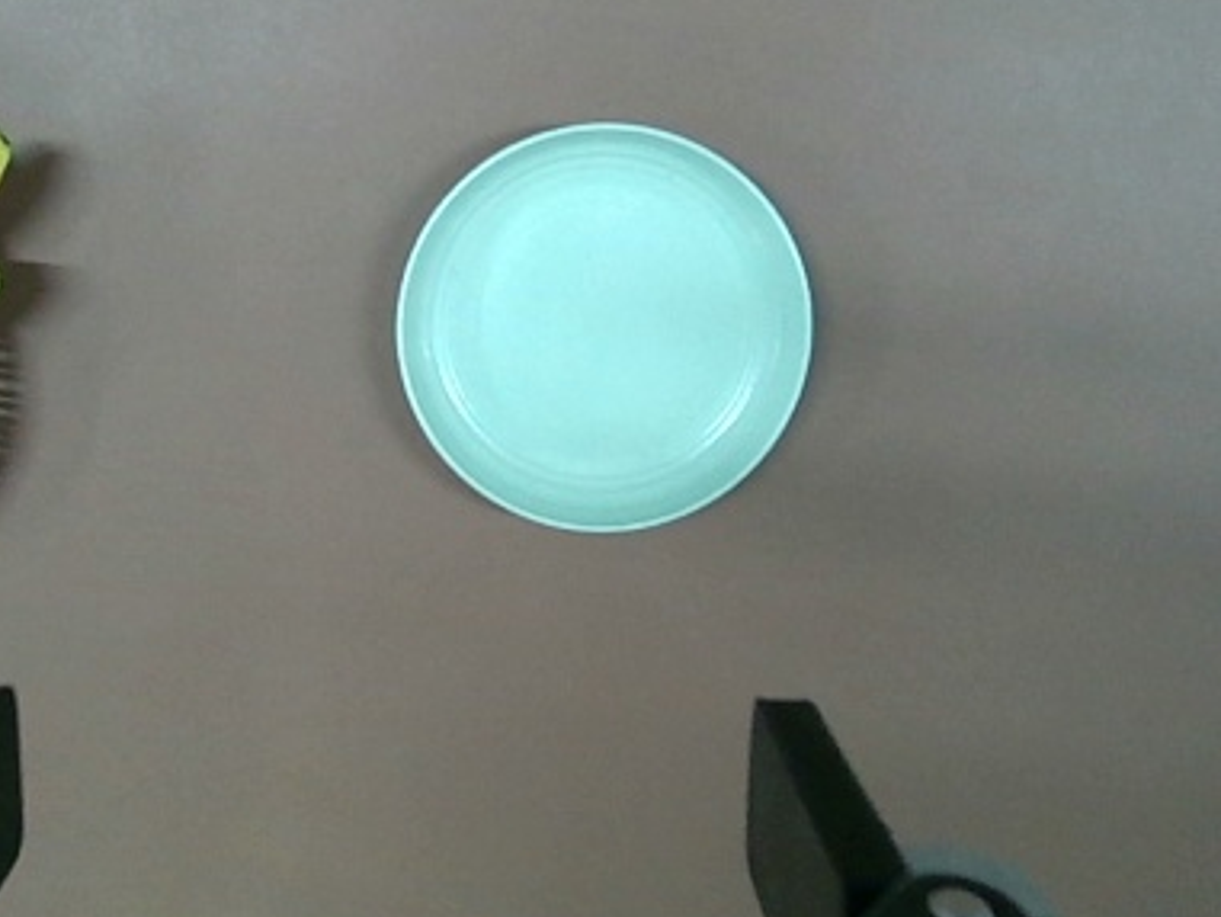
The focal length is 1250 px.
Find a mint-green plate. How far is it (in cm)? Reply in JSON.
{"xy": [607, 293], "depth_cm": 61.4}
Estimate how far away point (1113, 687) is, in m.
0.639
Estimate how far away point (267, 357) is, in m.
0.626
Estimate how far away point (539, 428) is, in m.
0.622
